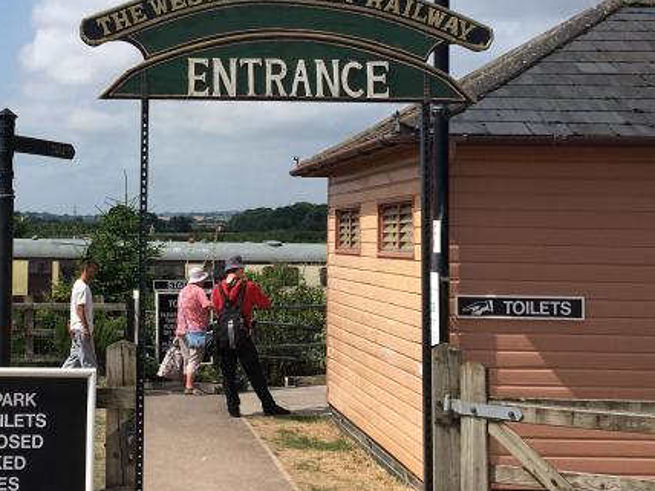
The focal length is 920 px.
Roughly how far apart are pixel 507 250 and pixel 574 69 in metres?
2.21

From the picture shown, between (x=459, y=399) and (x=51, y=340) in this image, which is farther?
(x=51, y=340)

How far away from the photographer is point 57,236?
2886cm

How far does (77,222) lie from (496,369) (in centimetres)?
1609

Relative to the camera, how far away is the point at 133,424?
4.49 metres

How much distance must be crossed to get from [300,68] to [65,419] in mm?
2414

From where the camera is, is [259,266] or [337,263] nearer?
[337,263]

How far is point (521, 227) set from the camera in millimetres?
8566

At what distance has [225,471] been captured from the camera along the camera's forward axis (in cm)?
875

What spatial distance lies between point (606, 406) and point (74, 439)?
3051mm

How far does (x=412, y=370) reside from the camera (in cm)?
897

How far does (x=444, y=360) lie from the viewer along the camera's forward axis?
189 inches

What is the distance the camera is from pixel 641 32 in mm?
10620

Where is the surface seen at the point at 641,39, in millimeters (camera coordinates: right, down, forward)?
(3278, -2188, 10476)

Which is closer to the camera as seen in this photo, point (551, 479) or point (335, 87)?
point (551, 479)

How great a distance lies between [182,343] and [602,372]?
23.2ft

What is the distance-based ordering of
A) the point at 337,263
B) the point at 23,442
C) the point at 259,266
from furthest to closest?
the point at 259,266
the point at 337,263
the point at 23,442

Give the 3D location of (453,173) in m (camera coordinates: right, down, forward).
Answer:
(1.09, -0.63, 8.45)

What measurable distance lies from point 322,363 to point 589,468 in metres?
8.69

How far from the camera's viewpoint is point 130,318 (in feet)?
47.9

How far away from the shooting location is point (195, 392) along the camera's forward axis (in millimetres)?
13952

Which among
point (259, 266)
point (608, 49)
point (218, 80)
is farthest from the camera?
point (259, 266)

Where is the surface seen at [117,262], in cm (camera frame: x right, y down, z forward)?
(-372, 30, 1598)
